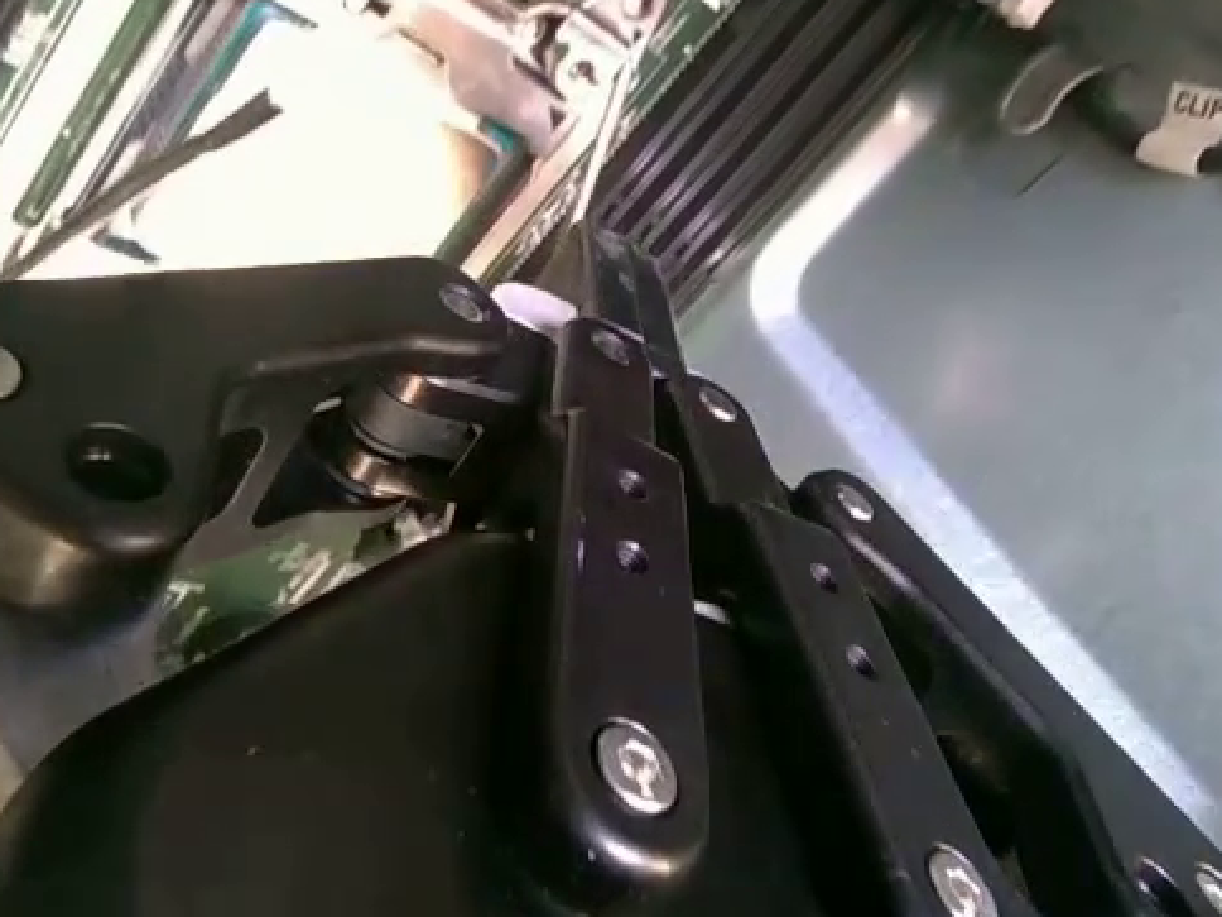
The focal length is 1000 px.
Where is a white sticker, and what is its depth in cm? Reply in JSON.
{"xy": [1200, 112], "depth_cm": 15.2}
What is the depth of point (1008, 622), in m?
0.154
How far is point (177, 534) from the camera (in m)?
0.068
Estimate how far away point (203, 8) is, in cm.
12.4
